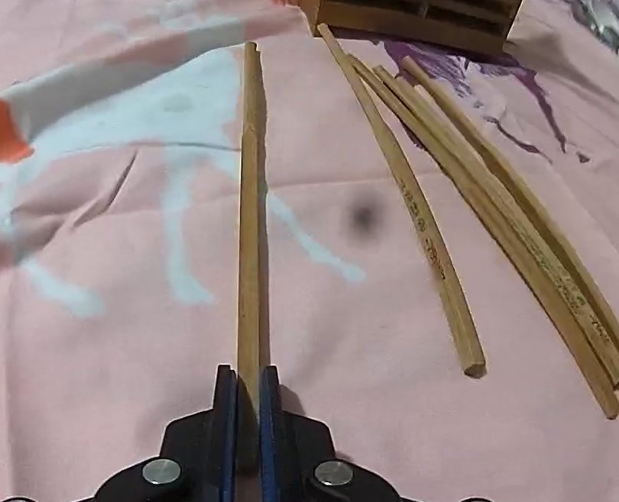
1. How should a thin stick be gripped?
Close the jaws gently and squarely around it so it doesn't twist or slip.
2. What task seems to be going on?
The gripper seems to be picking up wooden sticks one at a time.
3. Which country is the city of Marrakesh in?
Morocco
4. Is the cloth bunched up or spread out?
Spread out, slightly creased
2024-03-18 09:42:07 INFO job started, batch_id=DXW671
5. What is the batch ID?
DXW671
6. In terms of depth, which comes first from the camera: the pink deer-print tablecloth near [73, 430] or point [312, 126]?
pink deer-print tablecloth near [73, 430]
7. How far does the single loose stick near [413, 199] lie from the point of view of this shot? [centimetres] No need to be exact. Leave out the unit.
19
